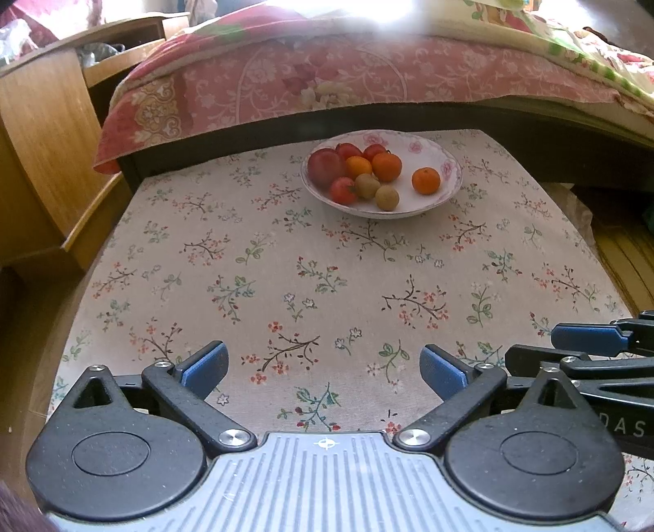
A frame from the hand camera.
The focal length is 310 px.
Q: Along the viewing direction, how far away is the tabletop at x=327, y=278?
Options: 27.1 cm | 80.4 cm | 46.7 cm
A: 27.1 cm
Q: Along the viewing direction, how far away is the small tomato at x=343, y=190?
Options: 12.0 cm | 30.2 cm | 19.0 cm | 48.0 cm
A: 30.2 cm
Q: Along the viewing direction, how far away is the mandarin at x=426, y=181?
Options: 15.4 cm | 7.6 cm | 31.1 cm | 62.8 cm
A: 31.1 cm
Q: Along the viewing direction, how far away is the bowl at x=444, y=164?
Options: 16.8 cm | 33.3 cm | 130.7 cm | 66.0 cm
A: 33.3 cm
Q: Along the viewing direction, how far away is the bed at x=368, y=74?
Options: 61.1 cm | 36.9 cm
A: 36.9 cm
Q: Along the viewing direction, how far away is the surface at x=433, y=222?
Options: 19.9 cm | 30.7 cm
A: 30.7 cm
